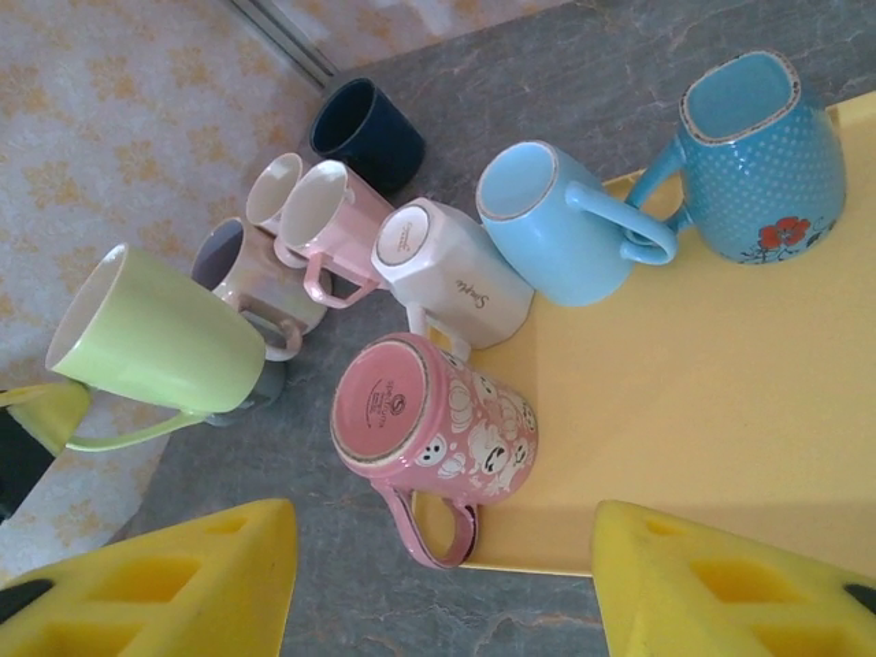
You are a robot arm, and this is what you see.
### Looking from the bottom of the picture upward, is the white mug at <445, 273> seen earlier than the pink mug at <420, 423>?
no

### If a point cloud filter discards everything beyond a cutoff distance, which of the beige mug at <236, 266> or the pale green mug at <144, 336> could survive while the other is cut?
the pale green mug

### If the beige mug at <236, 266> tows the pink mug at <420, 423> behind it, which way is the pair heading in the image, right or left?
left

### If I tell you to grab whichever is farther left in the image, which do you take, the white mug at <445, 273> or the pale green mug at <144, 336>?
the pale green mug

### From the camera's view, which way, right or left, would the gripper need to slide to meet the beige mug at <236, 266>?
left

### If a banner gradually covered the image from the top down, which of the white mug at <445, 273> or the pink mug at <420, 423> would be hidden first?
the white mug

